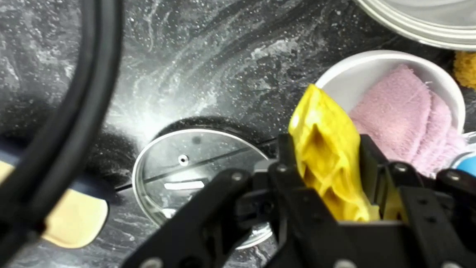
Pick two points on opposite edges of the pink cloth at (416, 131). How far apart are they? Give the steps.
Physical span ~ 8.3 cm
Edges: (371, 87), (449, 163)
Apparent span = sqrt((449 - 371)**2 + (163 - 87)**2) = 109 px
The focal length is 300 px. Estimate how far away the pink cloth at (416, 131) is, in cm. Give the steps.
Depth = focal length * physical span / apparent span = 300 * 8.3 / 109 = 22.8 cm
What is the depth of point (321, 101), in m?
0.162
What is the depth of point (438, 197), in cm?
10.5
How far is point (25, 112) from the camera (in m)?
0.312
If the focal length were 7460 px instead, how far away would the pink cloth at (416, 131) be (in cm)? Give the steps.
Depth = focal length * physical span / apparent span = 7460 * 8.3 / 109 = 568.1 cm
